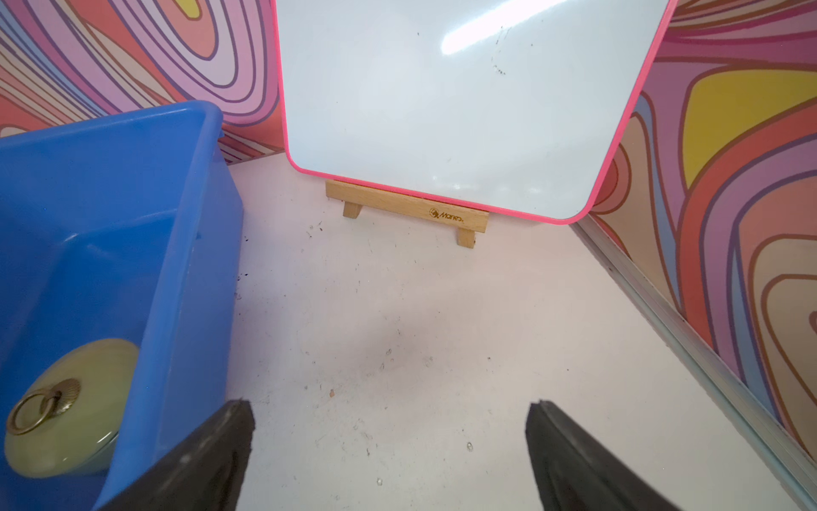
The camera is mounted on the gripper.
How much lateral travel brings the tool tip in line with the wooden stand at x=466, y=219? -> 2.9 in right
How far does the hand need to go straight ahead to be even with the wooden stand at x=466, y=219? -> 8.9 in
